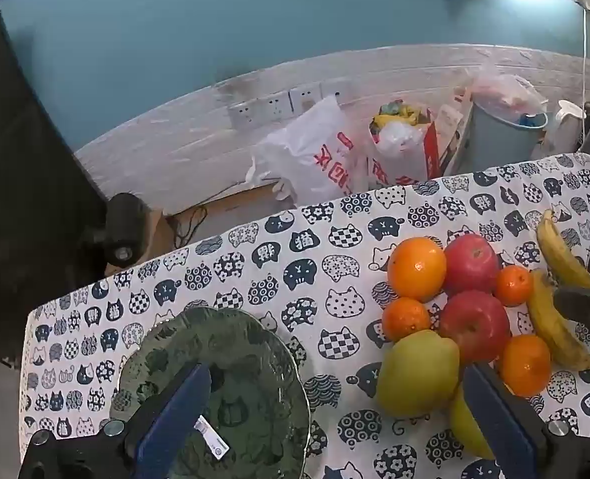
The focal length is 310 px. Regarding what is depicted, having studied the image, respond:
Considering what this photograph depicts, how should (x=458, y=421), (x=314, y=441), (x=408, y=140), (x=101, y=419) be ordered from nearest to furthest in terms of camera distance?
(x=458, y=421)
(x=314, y=441)
(x=101, y=419)
(x=408, y=140)

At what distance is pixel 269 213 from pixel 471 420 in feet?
2.81

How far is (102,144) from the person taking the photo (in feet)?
2.51

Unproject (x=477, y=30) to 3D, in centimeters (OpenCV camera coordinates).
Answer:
(49.9, -64.6, 62.9)

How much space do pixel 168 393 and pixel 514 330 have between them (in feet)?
1.14

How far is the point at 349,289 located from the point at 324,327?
2.10 inches

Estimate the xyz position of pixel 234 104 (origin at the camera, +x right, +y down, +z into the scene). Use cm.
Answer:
(-17.4, -37.3, 77.9)

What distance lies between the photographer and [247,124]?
32.73 inches

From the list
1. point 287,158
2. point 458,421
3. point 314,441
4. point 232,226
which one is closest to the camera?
point 458,421

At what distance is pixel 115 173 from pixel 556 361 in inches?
44.35

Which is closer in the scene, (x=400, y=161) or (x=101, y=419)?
(x=101, y=419)

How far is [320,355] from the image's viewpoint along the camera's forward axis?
0.28 m

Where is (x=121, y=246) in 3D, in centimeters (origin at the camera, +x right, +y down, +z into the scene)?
(-49.9, 0.7, 78.1)

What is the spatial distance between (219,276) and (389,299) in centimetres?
21.2

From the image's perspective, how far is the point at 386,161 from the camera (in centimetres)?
72.5

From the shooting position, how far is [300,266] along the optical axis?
0.35 metres

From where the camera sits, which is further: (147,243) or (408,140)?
(147,243)

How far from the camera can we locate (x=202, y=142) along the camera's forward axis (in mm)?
848

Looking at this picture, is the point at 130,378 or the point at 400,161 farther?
the point at 400,161

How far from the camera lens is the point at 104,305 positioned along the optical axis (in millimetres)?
410

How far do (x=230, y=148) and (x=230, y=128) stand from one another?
2.69 inches

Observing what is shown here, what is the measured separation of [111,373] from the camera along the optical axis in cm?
35.5

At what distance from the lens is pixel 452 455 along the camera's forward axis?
20.1 cm
